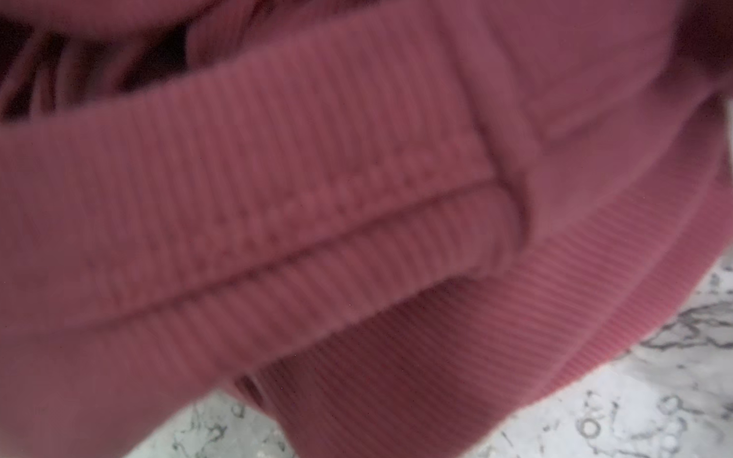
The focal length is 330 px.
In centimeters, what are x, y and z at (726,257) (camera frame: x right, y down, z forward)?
(10.0, 0.8, 9.9)

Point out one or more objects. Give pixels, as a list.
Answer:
- ribbed cloth [319,181]

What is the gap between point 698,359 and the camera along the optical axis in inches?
3.82

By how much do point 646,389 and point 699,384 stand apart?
14 millimetres

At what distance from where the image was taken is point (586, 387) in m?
0.10

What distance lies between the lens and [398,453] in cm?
6.7

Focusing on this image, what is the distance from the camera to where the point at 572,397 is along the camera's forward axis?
0.10 metres

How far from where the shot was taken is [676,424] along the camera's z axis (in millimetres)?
96

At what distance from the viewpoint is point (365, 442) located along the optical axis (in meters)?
0.07

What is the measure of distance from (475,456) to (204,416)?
0.09 metres

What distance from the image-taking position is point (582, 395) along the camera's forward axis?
0.10m

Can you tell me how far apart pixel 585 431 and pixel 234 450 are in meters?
0.11

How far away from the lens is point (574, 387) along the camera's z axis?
0.319 ft

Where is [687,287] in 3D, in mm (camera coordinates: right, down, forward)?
(84, 15, 92)
